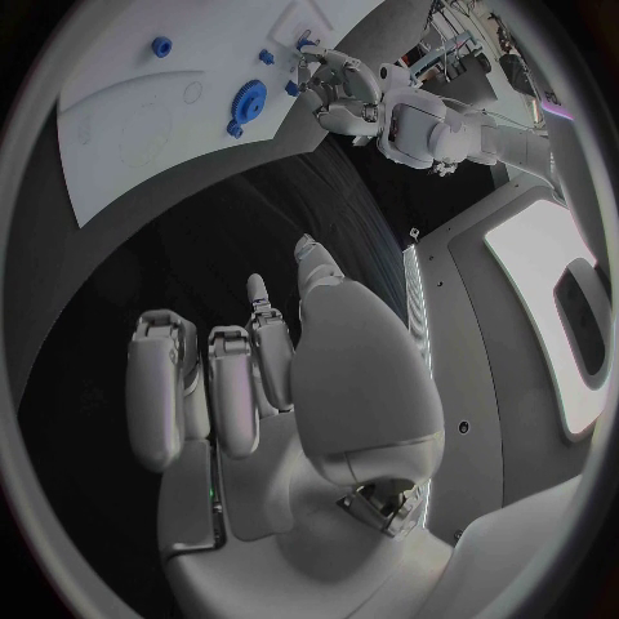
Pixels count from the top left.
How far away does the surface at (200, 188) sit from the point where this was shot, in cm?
26.4 centimeters
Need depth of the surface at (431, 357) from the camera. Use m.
1.320 meters
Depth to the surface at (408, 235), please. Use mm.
2766 millimeters
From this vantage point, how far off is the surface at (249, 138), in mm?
261 millimeters
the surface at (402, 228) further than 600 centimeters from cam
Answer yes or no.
No
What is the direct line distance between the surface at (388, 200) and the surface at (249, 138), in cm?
304.9 centimeters
